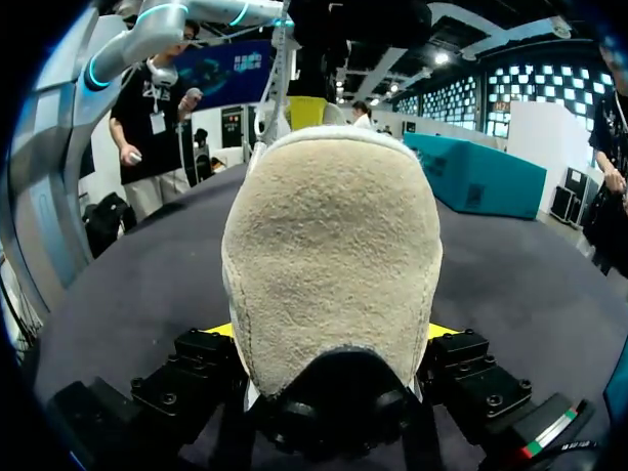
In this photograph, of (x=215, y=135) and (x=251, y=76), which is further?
(x=215, y=135)

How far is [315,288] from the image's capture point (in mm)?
55

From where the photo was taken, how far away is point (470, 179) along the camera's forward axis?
31.5cm

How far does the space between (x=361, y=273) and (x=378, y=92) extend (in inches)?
295.98

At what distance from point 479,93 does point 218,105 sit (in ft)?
21.585

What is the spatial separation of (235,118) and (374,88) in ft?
14.514

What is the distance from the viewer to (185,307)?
6.26 inches

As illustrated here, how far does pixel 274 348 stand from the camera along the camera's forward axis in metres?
0.059

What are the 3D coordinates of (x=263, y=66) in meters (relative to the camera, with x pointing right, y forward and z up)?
(-0.459, 1.372, 1.426)

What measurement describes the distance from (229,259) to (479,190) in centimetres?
44.1

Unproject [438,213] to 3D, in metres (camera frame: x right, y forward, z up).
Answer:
(0.224, 0.342, 0.041)

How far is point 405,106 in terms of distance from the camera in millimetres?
5783

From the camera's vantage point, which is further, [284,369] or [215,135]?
[215,135]

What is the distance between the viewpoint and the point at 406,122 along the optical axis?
5.232 meters

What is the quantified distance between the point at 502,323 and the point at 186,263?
32.7 cm

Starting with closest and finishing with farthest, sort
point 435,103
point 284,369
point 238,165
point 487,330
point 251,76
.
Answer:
point 284,369
point 487,330
point 238,165
point 251,76
point 435,103

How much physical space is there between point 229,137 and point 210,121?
0.644 meters

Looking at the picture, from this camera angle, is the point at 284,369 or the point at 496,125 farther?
the point at 496,125

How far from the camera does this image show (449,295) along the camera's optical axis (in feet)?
0.536

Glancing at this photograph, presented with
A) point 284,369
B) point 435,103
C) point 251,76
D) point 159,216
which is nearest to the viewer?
point 284,369

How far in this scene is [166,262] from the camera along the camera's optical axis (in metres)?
0.220

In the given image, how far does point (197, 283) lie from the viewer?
0.190m

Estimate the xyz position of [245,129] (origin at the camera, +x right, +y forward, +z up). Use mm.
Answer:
(-1359, 3678, 2042)
